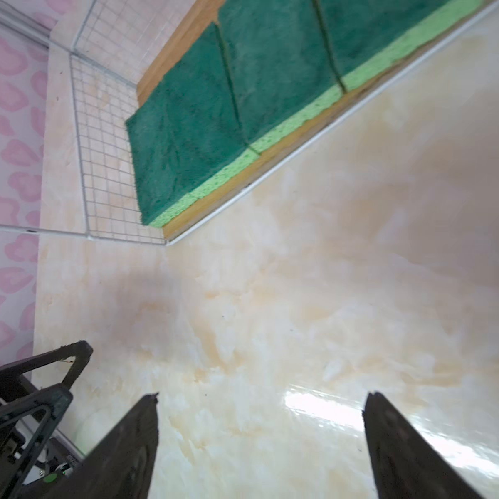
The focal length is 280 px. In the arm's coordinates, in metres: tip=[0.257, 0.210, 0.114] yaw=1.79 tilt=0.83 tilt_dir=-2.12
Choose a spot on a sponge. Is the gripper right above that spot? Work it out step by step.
Sponge: pixel (191, 151)
Where the gripper would land: (360, 345)
Error right in the image ≈ -0.124 m
Error up in the image ≈ 0.139 m
Image right, in the arm's axes = (cos(yaw), sin(yaw)) = (cos(1.79), sin(1.79)) = (-0.217, 0.976)
Image up, in the arm's axes = (-sin(yaw), cos(yaw)) = (-0.976, -0.217)
Move = error right * image right + error up * image up = -0.124 * (-0.217, 0.976) + 0.139 * (-0.976, -0.217) = (-0.109, -0.151) m
Target = tip + move = (0.257, 0.210) + (-0.109, -0.151) = (0.148, 0.059) m
Length of the move = sqrt((-0.109)^2 + (-0.151)^2) = 0.186 m
Lined up (within 0.02 m)? 0.186 >= 0.02, so no
